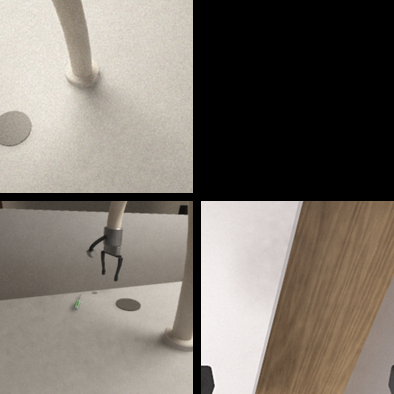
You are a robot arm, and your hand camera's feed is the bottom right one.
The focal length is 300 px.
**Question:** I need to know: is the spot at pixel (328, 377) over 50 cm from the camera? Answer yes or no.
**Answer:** Yes

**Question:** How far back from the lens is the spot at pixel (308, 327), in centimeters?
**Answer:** Close to 99.3 cm.

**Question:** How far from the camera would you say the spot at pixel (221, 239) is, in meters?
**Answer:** It's 0.150 m away.

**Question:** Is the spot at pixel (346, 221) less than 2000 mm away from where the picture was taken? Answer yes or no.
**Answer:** Yes

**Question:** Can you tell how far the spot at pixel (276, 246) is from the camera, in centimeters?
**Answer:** Roughly 15.2 cm.

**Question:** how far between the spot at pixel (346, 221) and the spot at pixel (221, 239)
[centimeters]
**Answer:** 73.1 cm

